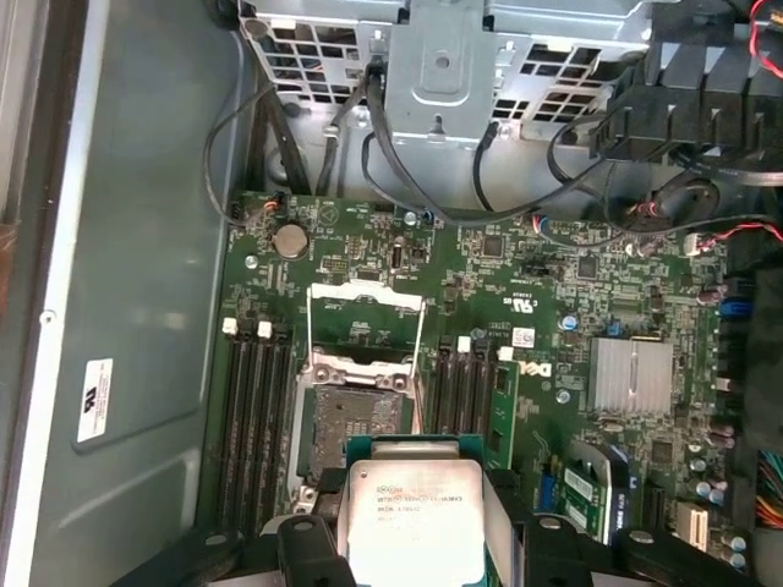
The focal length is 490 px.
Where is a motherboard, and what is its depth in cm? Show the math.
Pixel: (373, 318)
Edge pixels: (214, 361), (716, 392)
Size in pixels = √((716 - 214)² + (392 - 361)²) = 503 px
True size ≈ 30.1 cm
Distance from the camera = focal length × true size / size in pixels = 490 × 30.1 / 503 = 29.3 cm
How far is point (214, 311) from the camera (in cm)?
29.1
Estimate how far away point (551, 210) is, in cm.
30.9
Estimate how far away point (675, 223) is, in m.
0.298
